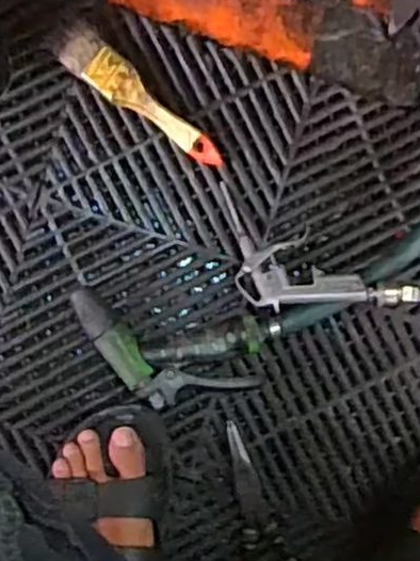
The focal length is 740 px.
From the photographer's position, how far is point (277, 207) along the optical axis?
682mm

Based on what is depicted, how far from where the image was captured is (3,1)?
2.163 feet

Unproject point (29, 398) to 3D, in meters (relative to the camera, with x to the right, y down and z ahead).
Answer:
(-0.160, 0.104, 0.643)

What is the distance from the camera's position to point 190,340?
633 millimetres

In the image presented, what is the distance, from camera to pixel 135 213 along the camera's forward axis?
0.665m

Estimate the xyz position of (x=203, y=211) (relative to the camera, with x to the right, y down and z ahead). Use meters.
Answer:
(-0.006, -0.061, 0.673)

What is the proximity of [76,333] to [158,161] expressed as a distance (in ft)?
0.553

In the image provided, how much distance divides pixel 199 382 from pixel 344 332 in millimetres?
149

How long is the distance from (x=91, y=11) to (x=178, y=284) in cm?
24.5

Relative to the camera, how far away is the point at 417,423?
68.3cm

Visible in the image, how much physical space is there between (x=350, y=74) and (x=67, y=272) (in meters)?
0.307

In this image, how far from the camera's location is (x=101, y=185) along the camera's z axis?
26.05 inches

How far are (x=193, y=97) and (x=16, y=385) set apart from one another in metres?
0.298

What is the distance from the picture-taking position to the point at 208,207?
674 millimetres

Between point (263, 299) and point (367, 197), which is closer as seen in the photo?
point (263, 299)

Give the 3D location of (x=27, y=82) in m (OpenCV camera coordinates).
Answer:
(-0.159, -0.170, 0.657)

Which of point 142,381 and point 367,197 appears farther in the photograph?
point 367,197

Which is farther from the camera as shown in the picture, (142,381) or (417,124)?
(417,124)

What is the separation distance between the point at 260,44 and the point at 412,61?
13.7 centimetres

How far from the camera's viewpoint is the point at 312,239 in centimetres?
69.2

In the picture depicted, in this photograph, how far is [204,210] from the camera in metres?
0.674
